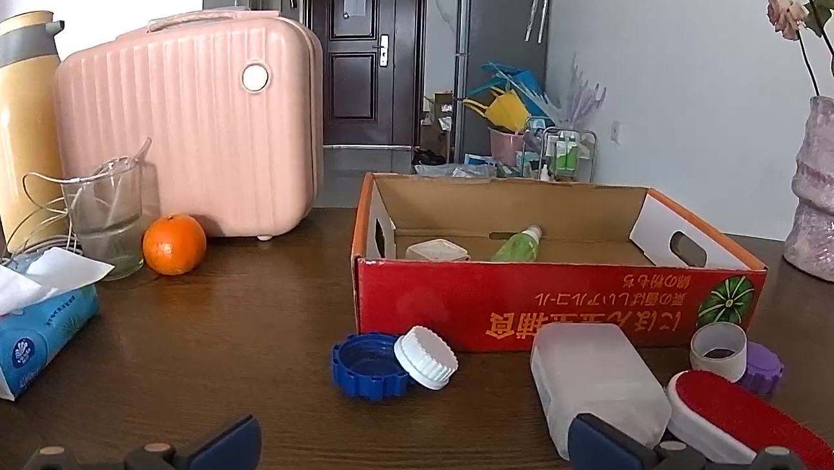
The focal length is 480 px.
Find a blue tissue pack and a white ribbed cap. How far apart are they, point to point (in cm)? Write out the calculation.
Blue tissue pack: pixel (11, 342), depth: about 24.6 cm
White ribbed cap: pixel (423, 353), depth: about 28.3 cm
Difference in the image plane: about 28.4 cm
Depth difference = 28.3 - 24.6 = 3.7 cm
Straight-line distance = sqrt(difference in the image plane^2 + depth difference^2) = sqrt(28.4^2 + 3.7^2) = 28.6 cm
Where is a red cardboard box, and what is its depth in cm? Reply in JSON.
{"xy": [624, 269], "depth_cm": 30.7}
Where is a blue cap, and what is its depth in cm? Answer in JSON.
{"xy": [366, 368], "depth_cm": 30.0}
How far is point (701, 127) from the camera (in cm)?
113.1
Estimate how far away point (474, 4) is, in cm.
255.5
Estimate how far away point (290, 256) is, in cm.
47.1
